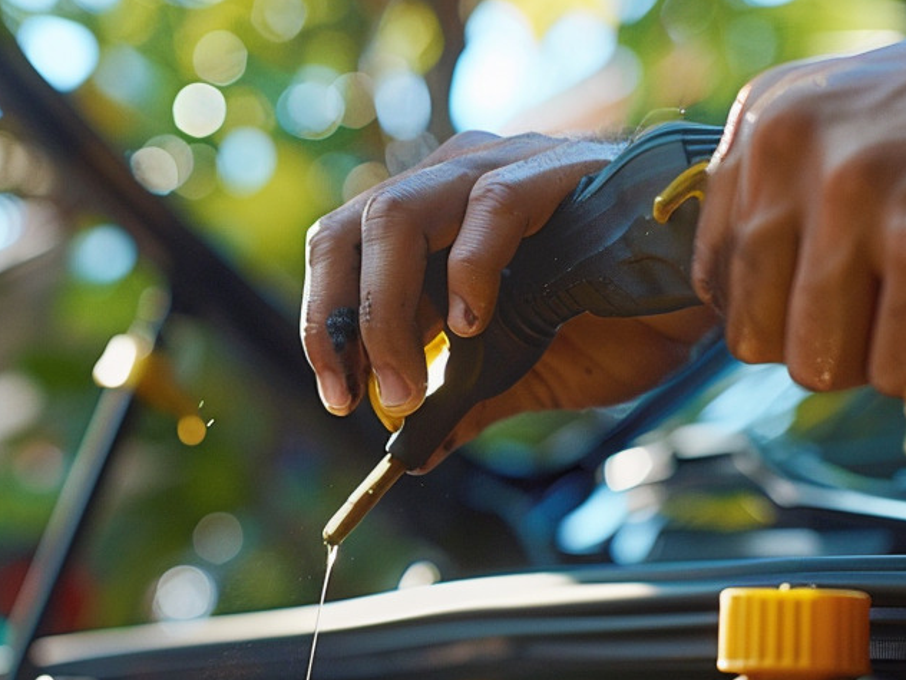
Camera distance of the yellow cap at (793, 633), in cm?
68.0
